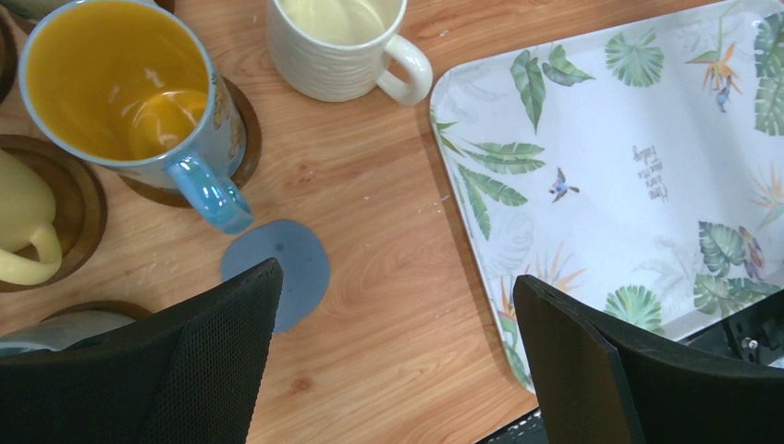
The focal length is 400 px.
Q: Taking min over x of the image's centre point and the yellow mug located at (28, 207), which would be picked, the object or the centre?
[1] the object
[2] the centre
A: [1]
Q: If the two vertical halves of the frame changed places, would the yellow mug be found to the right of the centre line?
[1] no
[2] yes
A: [2]
